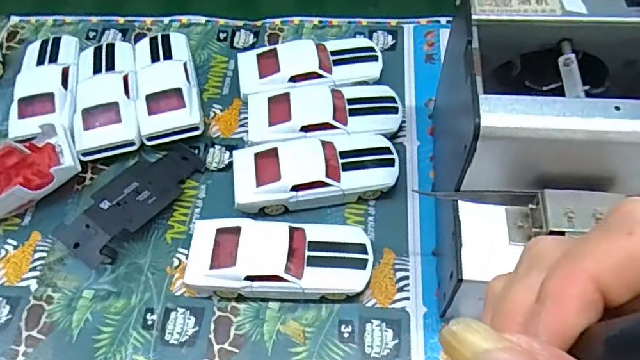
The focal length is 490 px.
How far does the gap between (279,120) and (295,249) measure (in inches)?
4.54

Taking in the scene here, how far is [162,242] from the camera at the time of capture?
1.260 feet

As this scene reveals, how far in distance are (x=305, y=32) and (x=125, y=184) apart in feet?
0.76

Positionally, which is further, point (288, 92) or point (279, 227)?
point (288, 92)

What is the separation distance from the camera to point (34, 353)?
348 mm

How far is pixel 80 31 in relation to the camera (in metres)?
0.51

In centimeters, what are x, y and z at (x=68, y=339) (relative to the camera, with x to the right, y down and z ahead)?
(-17.9, 11.4, 34.8)

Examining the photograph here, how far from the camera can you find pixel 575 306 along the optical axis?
4.51 inches

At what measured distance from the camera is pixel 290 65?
42.9 cm

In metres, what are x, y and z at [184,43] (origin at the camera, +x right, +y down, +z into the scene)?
(-0.131, -0.132, 0.472)

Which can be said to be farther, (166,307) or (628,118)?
(166,307)

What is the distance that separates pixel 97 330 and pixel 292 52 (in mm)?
273

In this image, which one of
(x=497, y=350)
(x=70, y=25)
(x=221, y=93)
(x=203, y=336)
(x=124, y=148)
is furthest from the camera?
(x=70, y=25)

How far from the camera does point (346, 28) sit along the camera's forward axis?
0.49 meters

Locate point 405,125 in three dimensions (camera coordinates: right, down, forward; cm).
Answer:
(7.5, -4.8, 43.1)

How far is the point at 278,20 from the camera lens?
20.02 inches

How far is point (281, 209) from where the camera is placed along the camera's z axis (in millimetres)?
387

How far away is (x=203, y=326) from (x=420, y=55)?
0.32 metres

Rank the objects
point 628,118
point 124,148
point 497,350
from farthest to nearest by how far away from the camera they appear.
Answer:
point 124,148 > point 628,118 > point 497,350

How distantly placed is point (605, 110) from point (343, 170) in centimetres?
18.5

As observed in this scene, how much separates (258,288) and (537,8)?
9.87 inches

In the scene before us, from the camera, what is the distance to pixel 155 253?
380 mm

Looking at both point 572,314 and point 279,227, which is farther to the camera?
point 279,227
